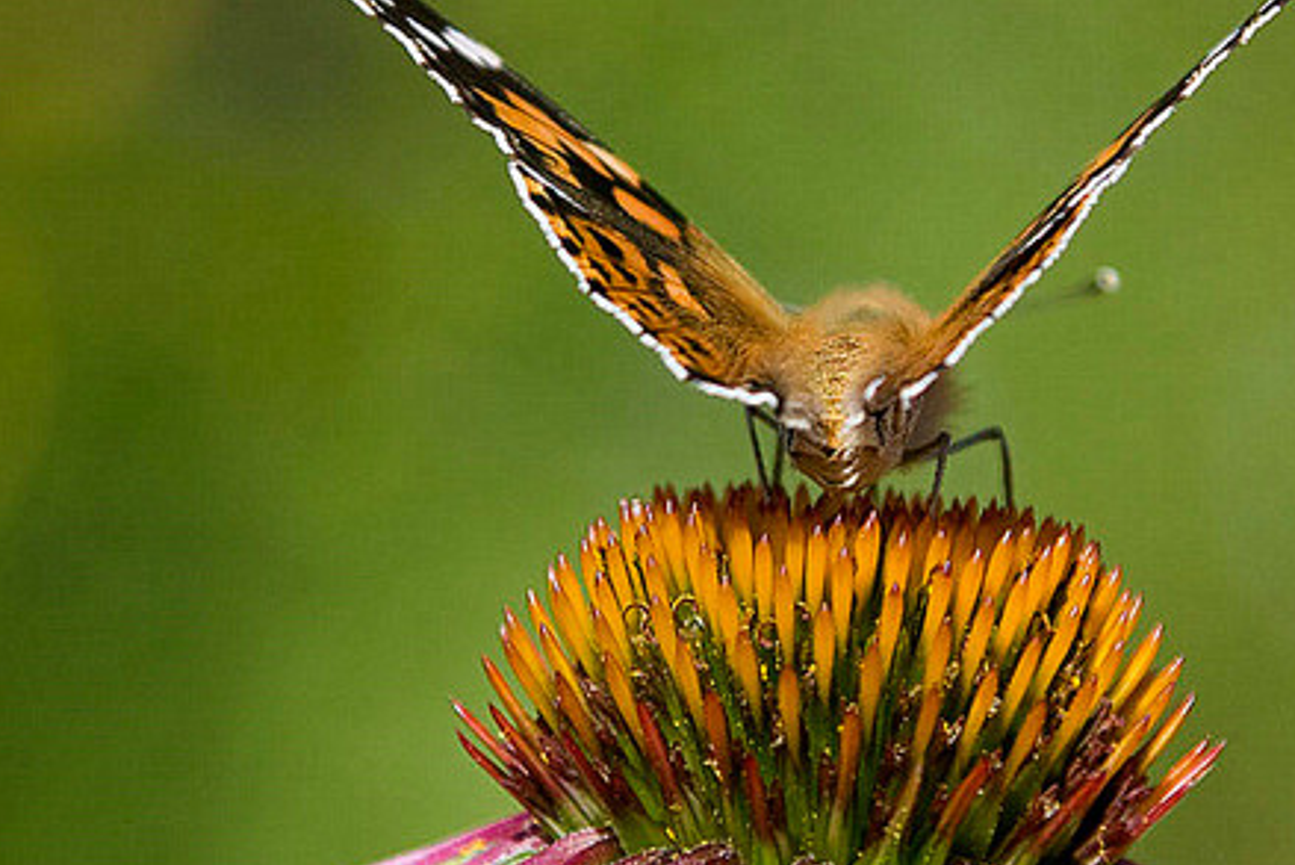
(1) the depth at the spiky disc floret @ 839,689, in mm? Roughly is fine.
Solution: 158 mm from the camera.
